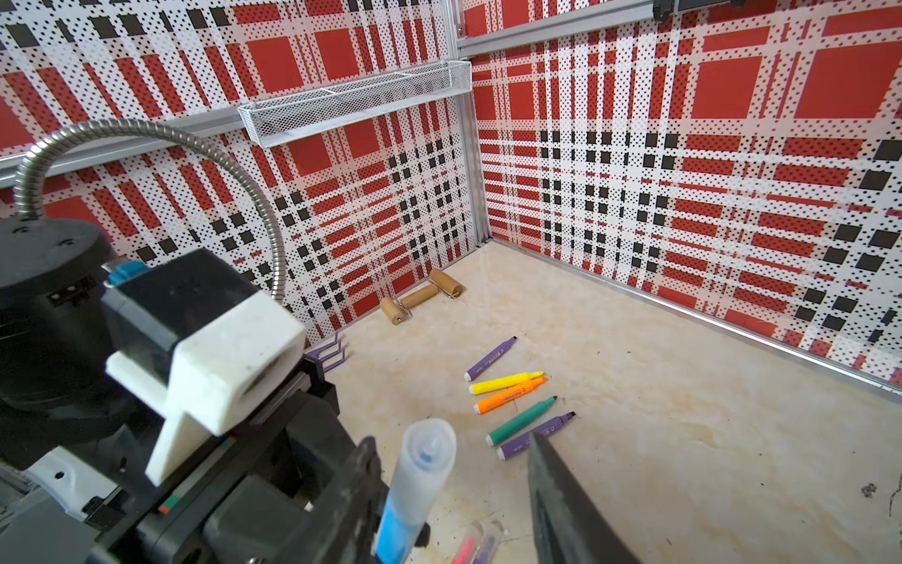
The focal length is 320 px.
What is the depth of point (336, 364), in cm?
61.7
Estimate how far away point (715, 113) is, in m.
0.456
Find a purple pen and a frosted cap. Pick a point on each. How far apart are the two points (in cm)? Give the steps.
Purple pen: at (552, 426), depth ≈ 43.7 cm
Frosted cap: at (427, 429), depth ≈ 8.7 cm
Offset across the image ≈ 21.0 cm
Depth offset = 43.7 − 8.7 = 35.0 cm
Distance = √(offset across the image² + depth offset²) = √(21.0² + 35.0²) = 40.8 cm
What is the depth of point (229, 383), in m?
0.087
